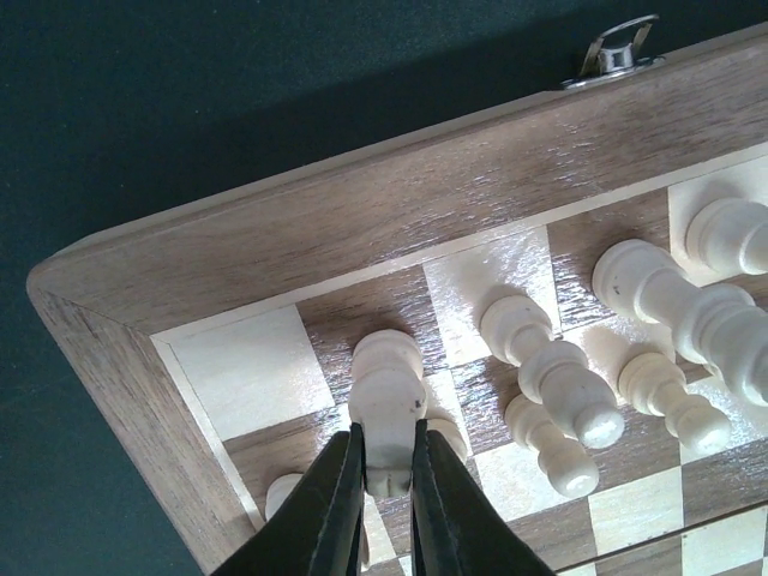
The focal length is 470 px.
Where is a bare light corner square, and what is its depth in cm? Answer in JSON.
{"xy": [246, 366], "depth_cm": 11.3}
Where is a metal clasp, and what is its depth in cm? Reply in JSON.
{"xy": [618, 54], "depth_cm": 10.6}
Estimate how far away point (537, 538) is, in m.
0.148
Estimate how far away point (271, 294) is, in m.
0.107
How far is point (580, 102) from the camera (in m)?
0.100
